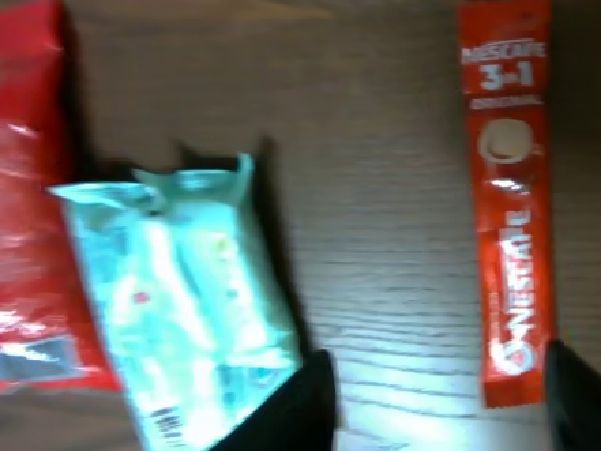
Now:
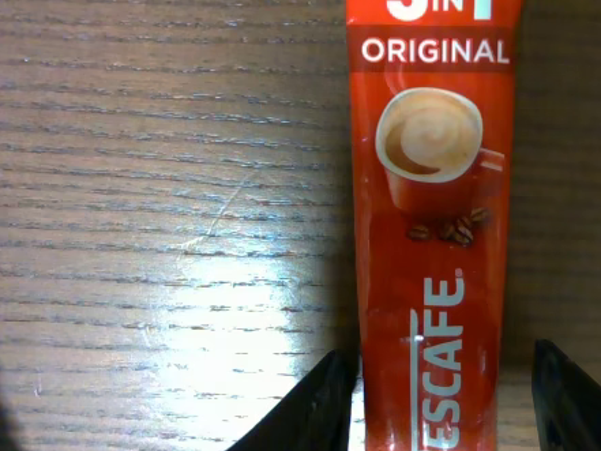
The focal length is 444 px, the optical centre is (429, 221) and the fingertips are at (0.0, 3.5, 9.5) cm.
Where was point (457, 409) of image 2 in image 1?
[531, 282]
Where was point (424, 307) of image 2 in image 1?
[508, 226]
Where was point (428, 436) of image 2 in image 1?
[514, 299]
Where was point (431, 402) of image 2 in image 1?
[516, 277]
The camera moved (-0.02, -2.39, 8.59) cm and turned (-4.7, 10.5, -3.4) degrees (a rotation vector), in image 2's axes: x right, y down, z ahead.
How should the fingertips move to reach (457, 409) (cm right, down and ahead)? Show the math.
Same point in image 1: (531, 282)
Lens distortion: small
Without the rotation = (531, 282) rotated by (4.7, -10.5, 3.4) degrees = (445, 248)
Disparity in y = 248 - 409 = -161 px
Pixels from centre = 248 - 221 = 27 px
Depth = (focal length * move down - pixels from centre * move ahead) / disparity = (444 * (-2.39) - 27 * 8.59) / (-161) = (-1061.16 - 231.93) / (-161) = -1293.09 / (-161) = 8.0 cm
Right of the camera = (x - centre x) * depth / focal length = (457 - 429) * 8.0 / 444 = 0.5 cm
Down from the camera = (y - centre y) * depth / focal length = (409 - 221) * 8.0 / 444 = 3.4 cm
Offset = (right, down, depth) - fingertips = (0.5, 3.4, 8.0) - (0.0, 3.5, 9.5) = (0.5, -0.1, -1.5) cm
Would the fingertips close on that exact spot? yes
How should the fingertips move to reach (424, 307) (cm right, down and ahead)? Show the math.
Same point in image 1: (508, 226)
Lens distortion: small
Without the rotation = (508, 226) rotated by (4.7, -10.5, 3.4) degrees = (427, 192)
Disparity in y = 192 - 307 = -115 px
Pixels from centre = 192 - 221 = -29 px
Depth = (focal length * move down - pixels from centre * move ahead) / disparity = (444 * (-2.39) - (-29) * 8.59) / (-115) = (-1061.16 - (-249.11)) / (-115) = -812.05 / (-115) = 7.1 cm
Right of the camera = (x - centre x) * depth / focal length = (424 - 429) * 7.1 / 444 = -0.1 cm
Down from the camera = (y - centre y) * depth / focal length = (307 - 221) * 7.1 / 444 = 1.4 cm
Offset = (right, down, depth) - fingertips = (-0.1, 1.4, 7.1) - (0.0, 3.5, 9.5) = (-0.1, -2.1, -2.4) cm
Would the fingertips close on that exact spot? no
